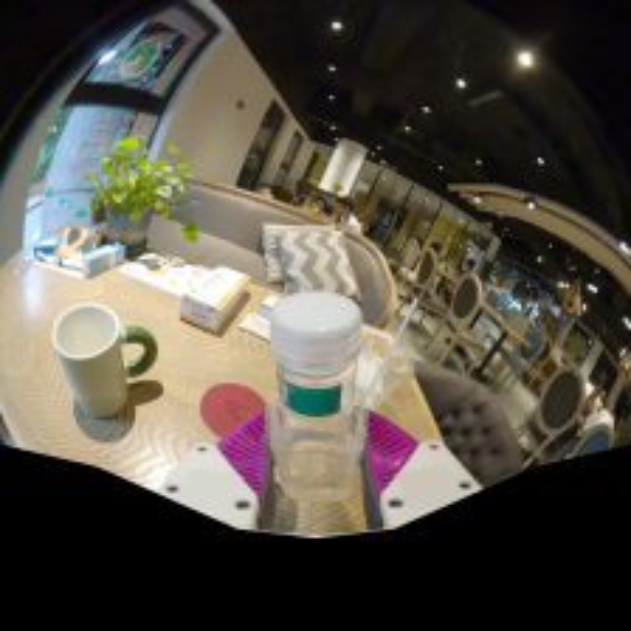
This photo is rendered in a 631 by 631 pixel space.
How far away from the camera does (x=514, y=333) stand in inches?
77.65

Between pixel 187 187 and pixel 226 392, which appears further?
pixel 187 187

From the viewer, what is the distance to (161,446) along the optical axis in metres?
0.189

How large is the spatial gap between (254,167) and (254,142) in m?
0.564

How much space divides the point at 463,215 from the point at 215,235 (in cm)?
626.3

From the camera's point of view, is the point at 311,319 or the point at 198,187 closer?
the point at 311,319

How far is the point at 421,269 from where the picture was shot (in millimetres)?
2774

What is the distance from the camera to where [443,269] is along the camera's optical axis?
371.4 cm

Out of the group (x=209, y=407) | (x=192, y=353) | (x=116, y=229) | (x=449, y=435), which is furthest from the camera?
(x=449, y=435)

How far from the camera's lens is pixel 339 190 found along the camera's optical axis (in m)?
4.549

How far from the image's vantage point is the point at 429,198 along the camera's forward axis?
5245 millimetres

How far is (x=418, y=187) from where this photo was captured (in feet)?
17.005

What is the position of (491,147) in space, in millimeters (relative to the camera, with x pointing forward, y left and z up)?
(2160, -2553, 2426)

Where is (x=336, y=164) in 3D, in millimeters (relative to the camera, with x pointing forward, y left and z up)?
(4359, -422, 3064)

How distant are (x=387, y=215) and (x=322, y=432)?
247.40 inches

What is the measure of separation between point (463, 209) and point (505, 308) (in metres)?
2.729

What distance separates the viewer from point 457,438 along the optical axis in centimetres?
63.8

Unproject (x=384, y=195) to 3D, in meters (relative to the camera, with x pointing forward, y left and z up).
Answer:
(5.390, -1.681, 2.919)

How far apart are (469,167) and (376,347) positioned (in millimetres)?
4921

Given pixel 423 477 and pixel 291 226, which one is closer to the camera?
pixel 423 477

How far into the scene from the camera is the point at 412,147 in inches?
146.49

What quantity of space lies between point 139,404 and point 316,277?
104.0 cm

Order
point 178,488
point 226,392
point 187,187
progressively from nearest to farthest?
point 178,488
point 226,392
point 187,187
